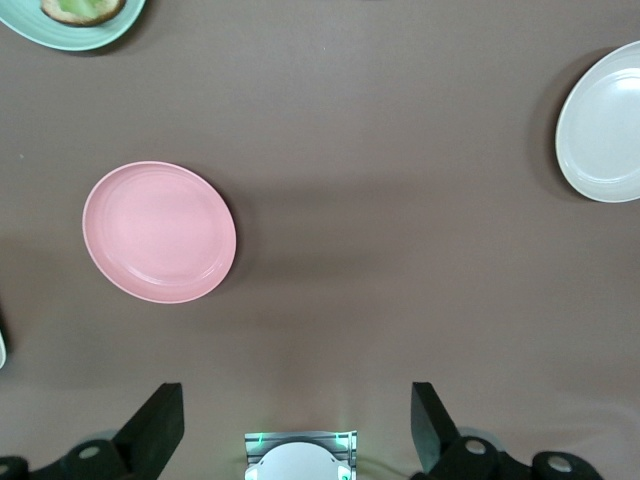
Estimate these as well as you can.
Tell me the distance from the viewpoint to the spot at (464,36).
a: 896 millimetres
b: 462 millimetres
b
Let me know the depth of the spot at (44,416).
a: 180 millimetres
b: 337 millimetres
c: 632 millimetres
c
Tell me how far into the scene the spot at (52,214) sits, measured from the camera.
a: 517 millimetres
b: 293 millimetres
a
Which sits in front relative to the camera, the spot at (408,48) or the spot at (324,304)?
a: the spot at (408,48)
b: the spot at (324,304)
a
